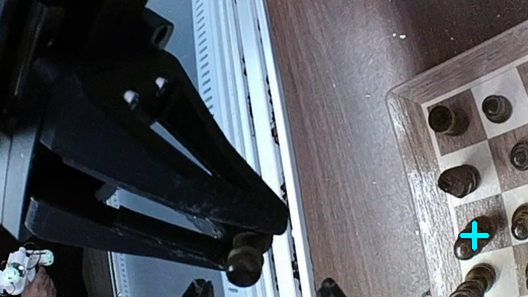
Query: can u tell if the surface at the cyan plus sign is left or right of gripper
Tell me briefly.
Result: Right, as far as I can tell.
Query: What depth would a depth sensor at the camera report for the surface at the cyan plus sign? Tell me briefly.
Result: I'd say 5.3 in.
